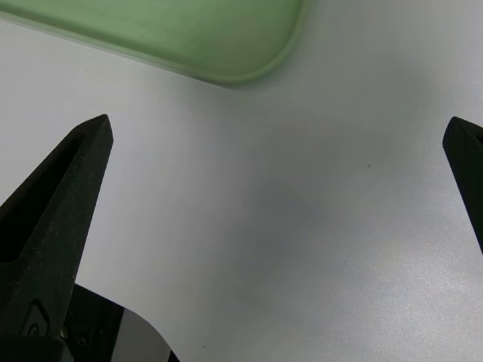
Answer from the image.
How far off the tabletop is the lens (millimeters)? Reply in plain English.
The camera is 210 millimetres above the tabletop.

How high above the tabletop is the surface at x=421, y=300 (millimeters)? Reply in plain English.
The surface at x=421, y=300 is 0 millimetres above the tabletop.

